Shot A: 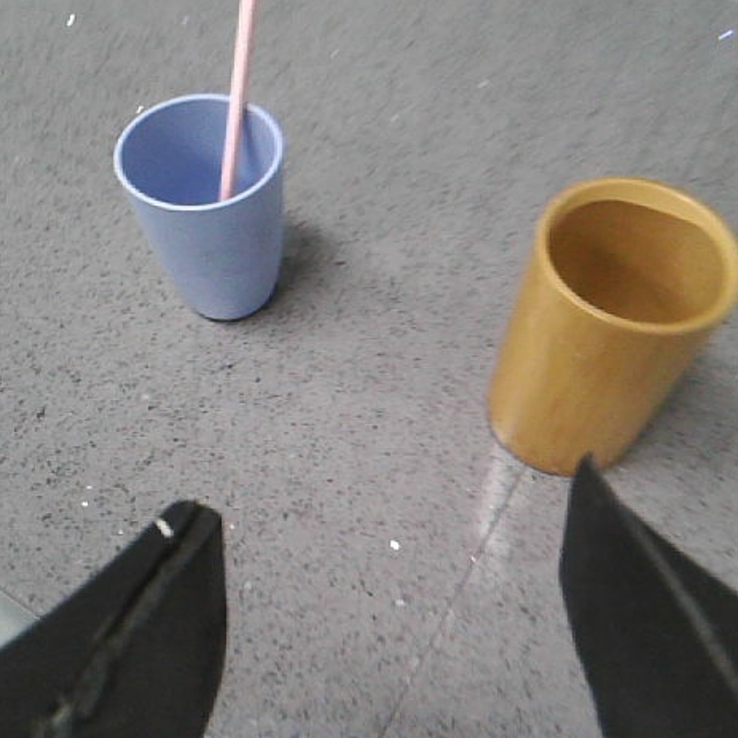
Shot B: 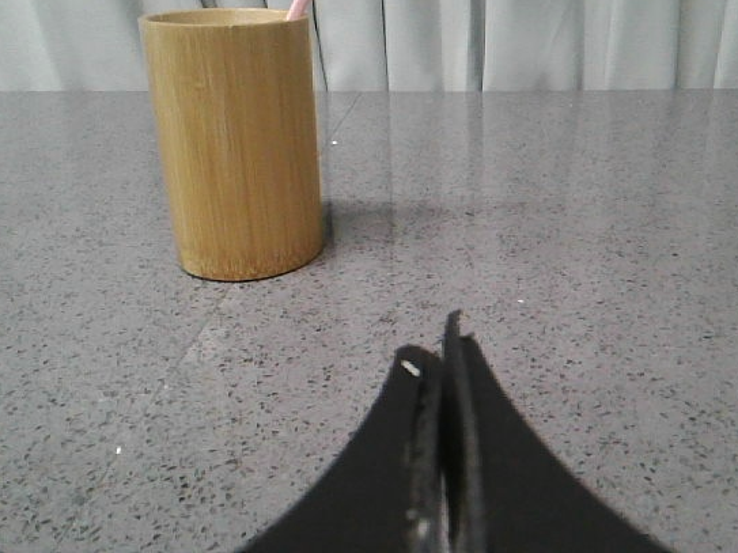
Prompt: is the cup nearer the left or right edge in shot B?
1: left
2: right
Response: 1

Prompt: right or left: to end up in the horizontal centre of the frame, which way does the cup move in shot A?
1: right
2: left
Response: 2

